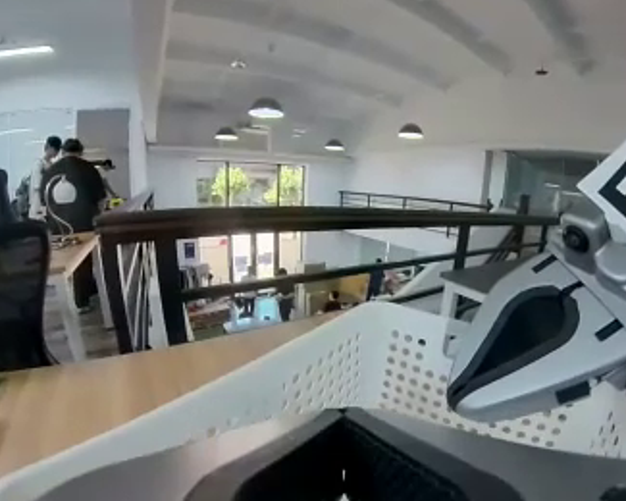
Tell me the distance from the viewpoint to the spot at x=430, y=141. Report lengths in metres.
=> 5.72 meters
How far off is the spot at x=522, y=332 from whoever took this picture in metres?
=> 0.16 meters
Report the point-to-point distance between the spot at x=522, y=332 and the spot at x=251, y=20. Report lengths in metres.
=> 4.55 meters
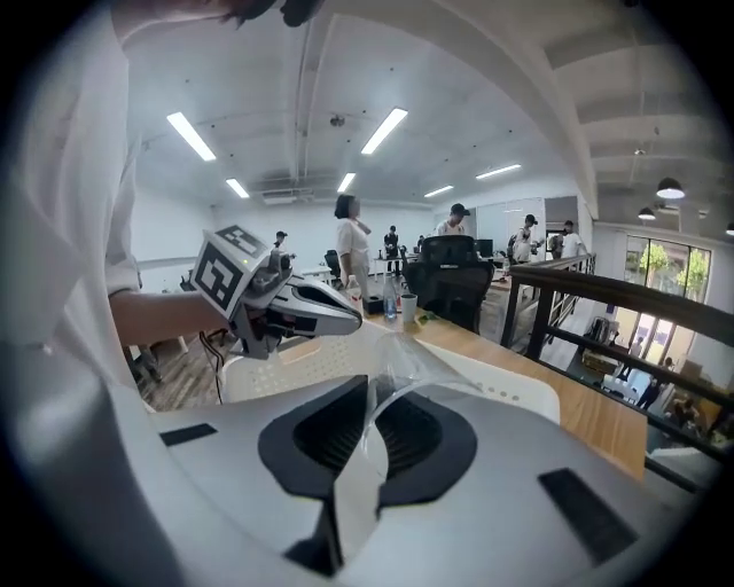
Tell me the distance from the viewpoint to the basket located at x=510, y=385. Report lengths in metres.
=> 0.15 meters
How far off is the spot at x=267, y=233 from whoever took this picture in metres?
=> 4.45 meters
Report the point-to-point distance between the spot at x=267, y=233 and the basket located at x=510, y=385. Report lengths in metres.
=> 5.61 meters
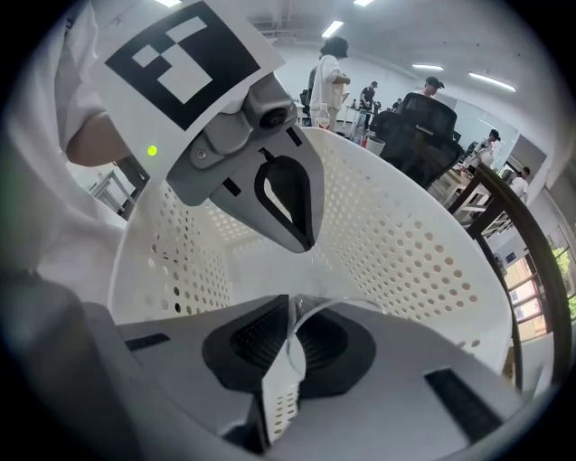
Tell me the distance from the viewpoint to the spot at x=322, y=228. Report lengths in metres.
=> 0.29 meters
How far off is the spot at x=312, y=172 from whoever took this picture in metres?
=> 0.12 meters
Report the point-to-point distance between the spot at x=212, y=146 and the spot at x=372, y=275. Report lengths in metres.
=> 0.24 meters
